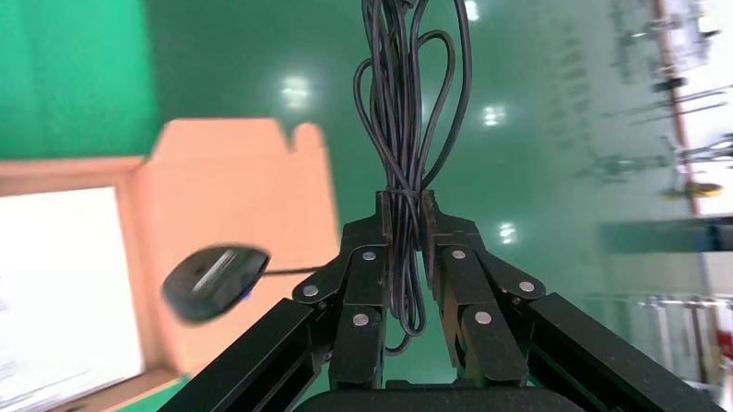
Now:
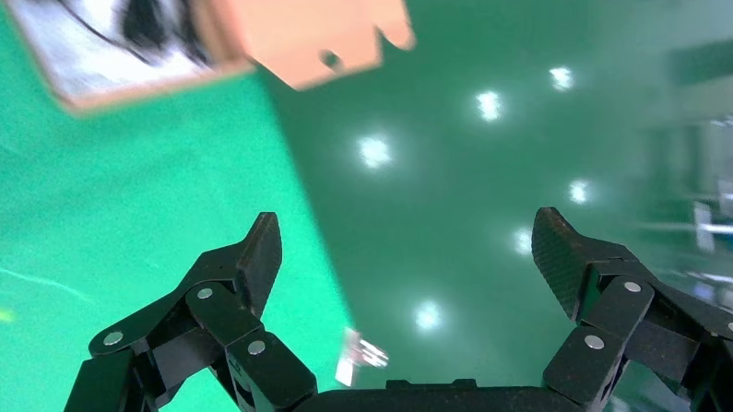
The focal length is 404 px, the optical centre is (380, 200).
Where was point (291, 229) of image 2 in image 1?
out of view
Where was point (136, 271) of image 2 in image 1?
out of view
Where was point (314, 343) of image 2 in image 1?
out of view
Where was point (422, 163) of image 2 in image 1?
out of view
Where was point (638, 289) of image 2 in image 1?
on the gripper
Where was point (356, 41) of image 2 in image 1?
hidden
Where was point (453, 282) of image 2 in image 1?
out of view
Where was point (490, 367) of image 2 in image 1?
out of view
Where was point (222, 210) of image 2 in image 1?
out of view
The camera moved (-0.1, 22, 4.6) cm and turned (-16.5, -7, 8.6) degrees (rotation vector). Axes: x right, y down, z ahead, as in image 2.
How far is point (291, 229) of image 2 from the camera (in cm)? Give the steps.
Same point in image 1: out of view, so can't triangulate
Depth by eye ≈ 50.6 cm
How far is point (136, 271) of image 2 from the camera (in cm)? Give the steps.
Same point in image 1: out of view, so can't triangulate
Depth by eye ≈ 40.5 cm
